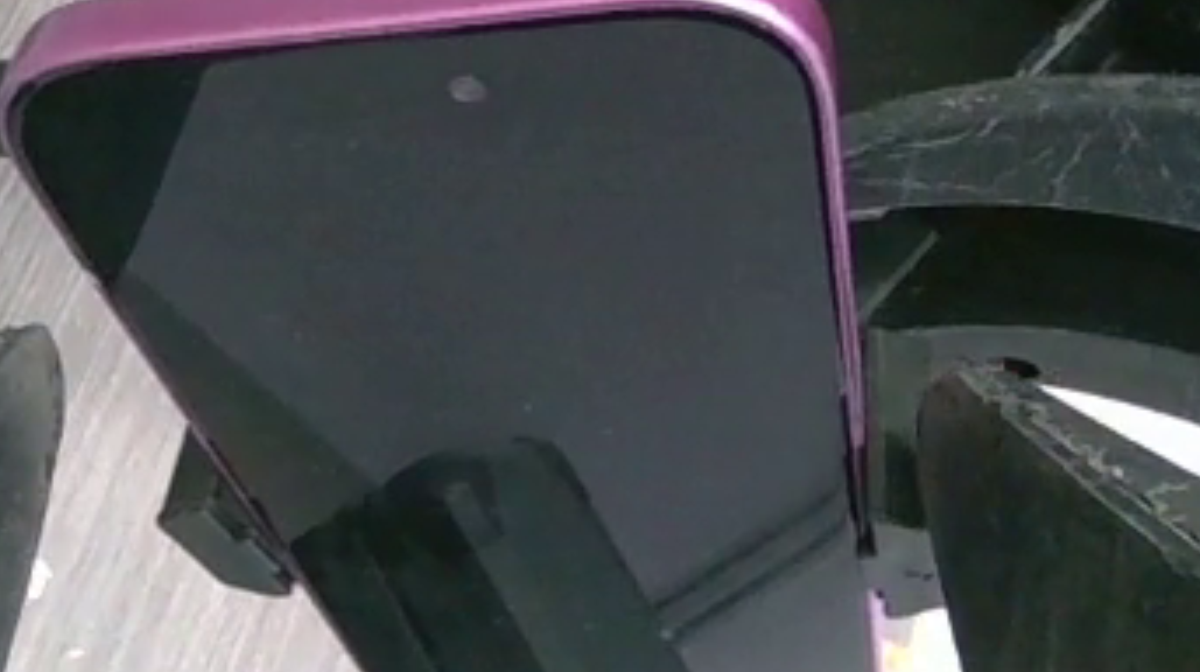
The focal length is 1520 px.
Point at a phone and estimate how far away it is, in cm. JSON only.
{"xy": [442, 183], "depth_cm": 13.0}
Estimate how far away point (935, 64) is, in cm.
16.9
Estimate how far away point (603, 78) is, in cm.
11.9
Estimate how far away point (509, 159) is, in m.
0.13
